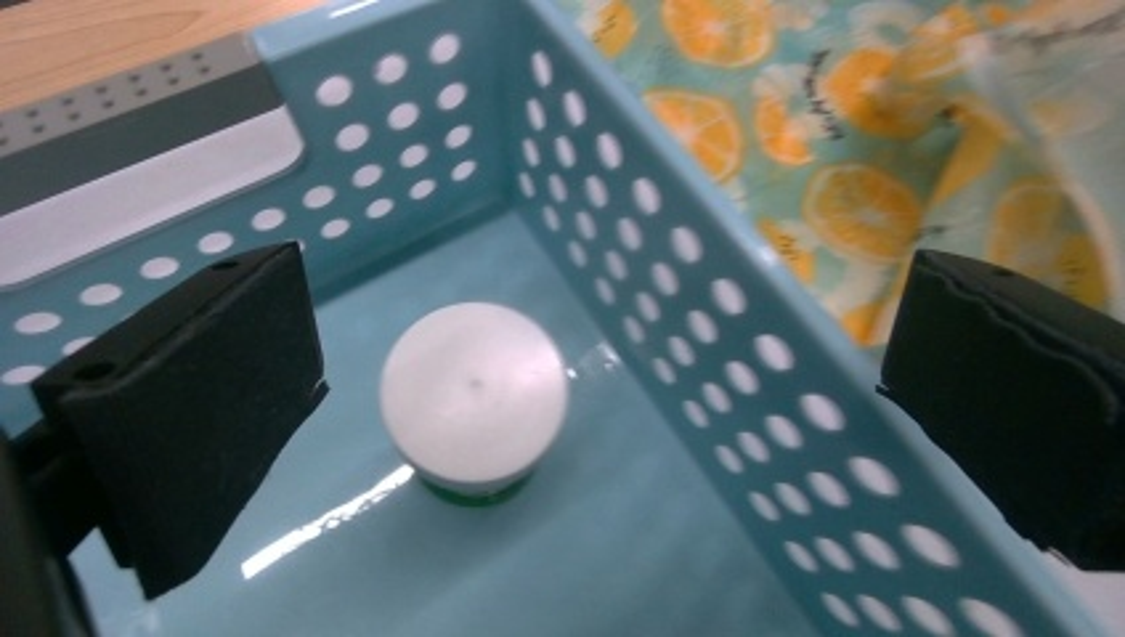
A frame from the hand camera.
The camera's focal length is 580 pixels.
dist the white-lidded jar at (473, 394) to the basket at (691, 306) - 6 cm.
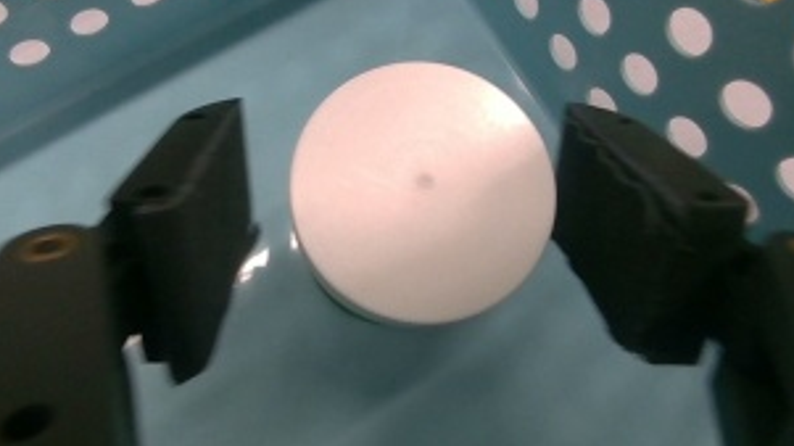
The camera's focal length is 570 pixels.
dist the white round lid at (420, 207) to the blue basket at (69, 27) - 9 cm.
